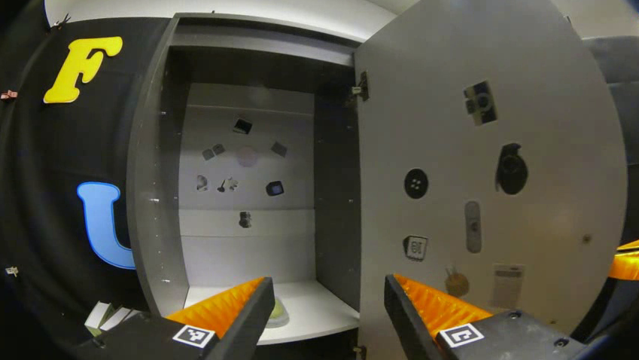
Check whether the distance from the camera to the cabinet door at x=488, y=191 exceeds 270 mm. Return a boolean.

False

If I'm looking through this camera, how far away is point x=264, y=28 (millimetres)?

About 371 mm

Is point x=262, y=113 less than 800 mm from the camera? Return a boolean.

True

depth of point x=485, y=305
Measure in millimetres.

About 170 mm

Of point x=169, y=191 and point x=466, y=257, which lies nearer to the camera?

Point x=466, y=257

